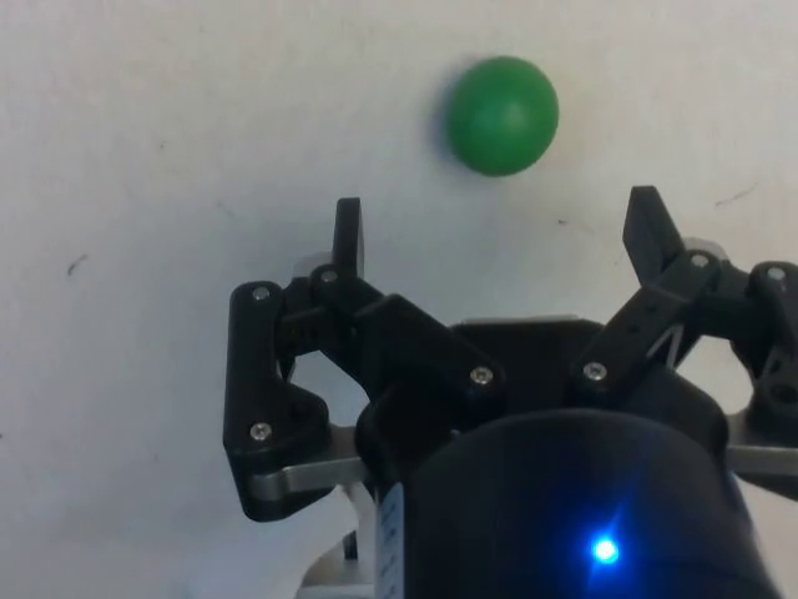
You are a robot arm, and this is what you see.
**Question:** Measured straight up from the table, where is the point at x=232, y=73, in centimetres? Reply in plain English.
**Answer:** Its height is 0.0 centimeters.

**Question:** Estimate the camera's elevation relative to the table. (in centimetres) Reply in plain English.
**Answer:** It's 30.2 centimeters up.

